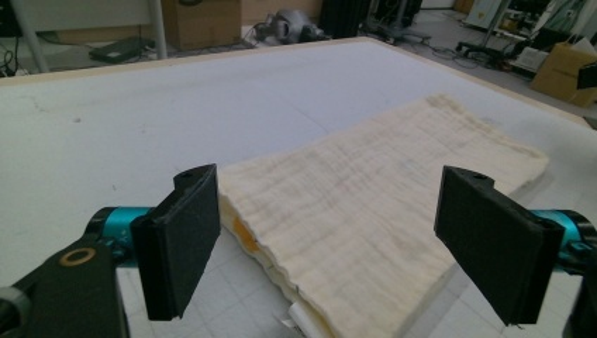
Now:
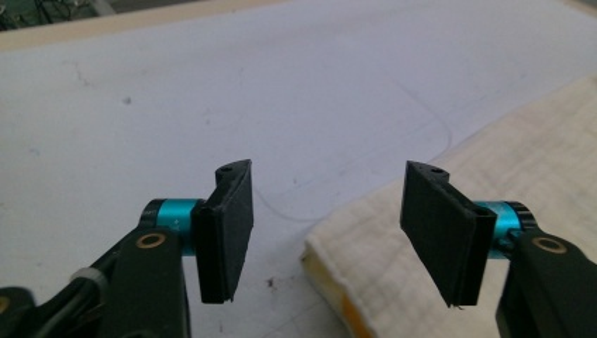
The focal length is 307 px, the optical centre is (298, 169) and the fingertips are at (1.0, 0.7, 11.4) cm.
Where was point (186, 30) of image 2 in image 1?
[130, 77]
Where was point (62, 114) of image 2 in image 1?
[19, 129]
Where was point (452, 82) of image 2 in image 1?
[334, 106]
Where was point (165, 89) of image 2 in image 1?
[109, 113]
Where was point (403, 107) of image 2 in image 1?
[296, 121]
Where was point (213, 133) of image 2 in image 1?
[148, 139]
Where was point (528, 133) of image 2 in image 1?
[377, 128]
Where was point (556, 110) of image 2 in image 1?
[398, 116]
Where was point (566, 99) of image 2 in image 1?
[407, 110]
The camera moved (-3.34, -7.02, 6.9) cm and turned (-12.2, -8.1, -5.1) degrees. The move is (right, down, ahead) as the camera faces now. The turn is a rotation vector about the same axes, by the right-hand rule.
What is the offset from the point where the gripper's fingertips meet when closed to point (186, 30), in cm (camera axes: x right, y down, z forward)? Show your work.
In image 1: (130, 77)
Lens distortion: small
Corrected for the turn = (130, 77) rotated by (12.2, 8.1, 5.1) degrees = (182, -5)
Parallax in y = -5 - 30 = -35 px
Pixels from centre = -5 - 169 = -174 px
Depth = (focal length * move down - pixels from centre * move ahead) / parallax = (307 * (-7.02) - (-174) * 6.9) / (-35) = (-2155.14 - (-1200.6)) / (-35) = -954.54 / (-35) = 27.3 cm
Right of the camera = (x - centre x) * depth / focal length = (186 - 298) * 27.3 / 307 = -10.0 cm
Down from the camera = (y - centre y) * depth / focal length = (30 - 169) * 27.3 / 307 = -12.4 cm
From the fingertips = (right, down, depth) - fingertips = (-10.0, -12.4, 27.3) - (1.0, 0.7, 11.4) = (-11.0, -13.1, 15.9) cm
Would closing now pinch that exact spot? no
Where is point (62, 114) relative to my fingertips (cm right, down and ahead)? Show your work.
In image 1: (19, 129)
Lens distortion: small
Corrected for the turn = (19, 129) rotated by (12.2, 8.1, 5.1) degrees = (84, 46)
Parallax in y = 46 - 114 = -68 px
Pixels from centre = 46 - 169 = -123 px
Depth = (focal length * move down - pixels from centre * move ahead) / parallax = (307 * (-7.02) - (-123) * 6.9) / (-68) = (-2155.14 - (-848.7)) / (-68) = -1306.44 / (-68) = 19.2 cm
Right of the camera ≈ -14.9 cm
Down from the camera ≈ -3.5 cm
From the fingertips = (right, down, depth) - fingertips = (-14.9, -3.5, 19.2) - (1.0, 0.7, 11.4) = (-15.9, -4.2, 7.8) cm
Would closing now pinch that exact spot? no
